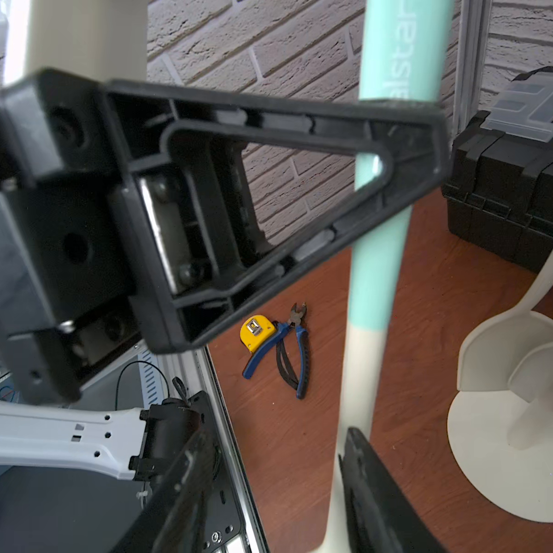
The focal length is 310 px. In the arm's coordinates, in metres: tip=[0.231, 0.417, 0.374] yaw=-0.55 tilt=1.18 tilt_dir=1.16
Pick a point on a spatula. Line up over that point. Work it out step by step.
Spatula: at (373, 268)
Going straight down, the gripper lands at: (378, 524)
Gap right in the image ~ 0.037 m
Gap up in the image ~ 0.030 m
Image right, in the arm's axes = (cos(yaw), sin(yaw)) = (cos(-0.55), sin(-0.55)) = (0.853, -0.523)
Image up, in the arm's axes = (-sin(yaw), cos(yaw)) = (0.523, 0.853)
Move = gap right * image right + gap up * image up = 0.037 * (0.853, -0.523) + 0.030 * (0.523, 0.853) = (0.047, 0.006) m
Target = tip + move = (0.231, 0.417) + (0.047, 0.006) = (0.278, 0.423) m
Length of the move = sqrt(0.047**2 + 0.006**2) = 0.047 m
Lined up before the move (within 0.02 m)? 0.047 >= 0.02, so no
